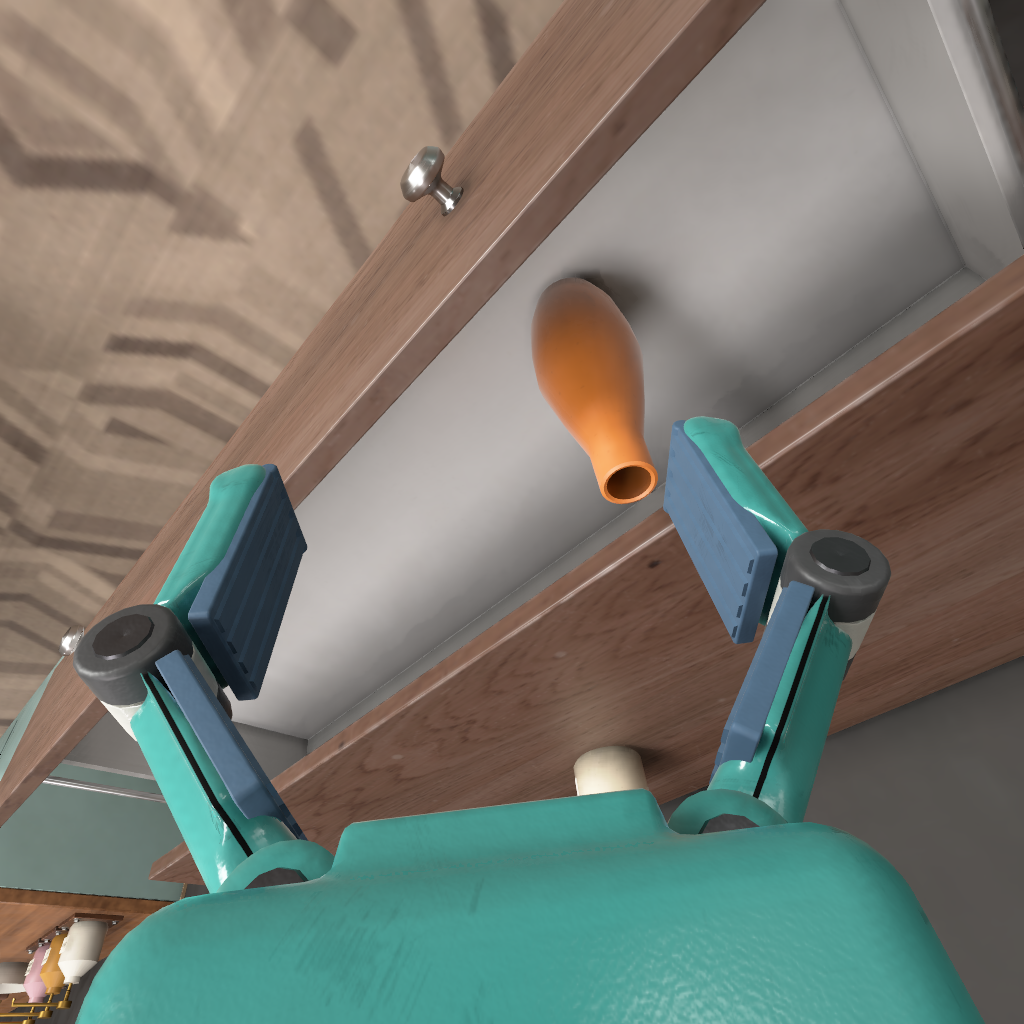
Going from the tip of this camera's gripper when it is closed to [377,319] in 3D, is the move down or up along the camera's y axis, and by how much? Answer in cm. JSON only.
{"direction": "up", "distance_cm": 11.9}

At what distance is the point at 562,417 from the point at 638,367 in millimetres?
63

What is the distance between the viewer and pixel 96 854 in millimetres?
1689

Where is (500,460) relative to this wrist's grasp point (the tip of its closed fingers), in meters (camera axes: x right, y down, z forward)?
(-0.005, -0.050, 0.492)

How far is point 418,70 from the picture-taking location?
1.105 m

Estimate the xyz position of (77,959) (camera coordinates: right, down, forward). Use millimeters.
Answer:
(-1145, 1180, 1585)

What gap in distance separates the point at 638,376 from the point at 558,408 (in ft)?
0.191

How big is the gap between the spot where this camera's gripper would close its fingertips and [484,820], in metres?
0.084

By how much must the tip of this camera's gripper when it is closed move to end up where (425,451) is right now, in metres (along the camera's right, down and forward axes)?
(-0.081, -0.058, 0.474)

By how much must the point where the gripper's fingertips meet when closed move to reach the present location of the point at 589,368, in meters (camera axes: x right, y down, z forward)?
(0.058, -0.091, 0.263)

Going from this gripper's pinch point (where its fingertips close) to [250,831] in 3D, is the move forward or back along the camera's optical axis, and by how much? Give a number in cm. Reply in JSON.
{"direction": "back", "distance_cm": 6.1}

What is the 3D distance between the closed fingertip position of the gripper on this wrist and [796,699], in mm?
78

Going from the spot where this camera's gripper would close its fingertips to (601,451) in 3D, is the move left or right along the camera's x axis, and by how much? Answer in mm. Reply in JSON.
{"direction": "right", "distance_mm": 61}

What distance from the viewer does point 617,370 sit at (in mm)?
397

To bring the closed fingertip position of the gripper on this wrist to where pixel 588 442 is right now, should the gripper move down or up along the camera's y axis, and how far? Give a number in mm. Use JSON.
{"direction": "up", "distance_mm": 41}

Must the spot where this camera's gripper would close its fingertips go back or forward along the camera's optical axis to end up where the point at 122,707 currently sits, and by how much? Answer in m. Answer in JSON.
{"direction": "back", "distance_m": 0.044}

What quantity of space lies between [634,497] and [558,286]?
0.674ft

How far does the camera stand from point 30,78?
1.058 metres

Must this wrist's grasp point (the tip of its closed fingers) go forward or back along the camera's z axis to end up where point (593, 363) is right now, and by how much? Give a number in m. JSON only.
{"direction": "forward", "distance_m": 0.264}

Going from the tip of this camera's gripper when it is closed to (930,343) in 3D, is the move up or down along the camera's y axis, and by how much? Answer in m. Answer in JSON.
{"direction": "up", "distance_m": 0.088}
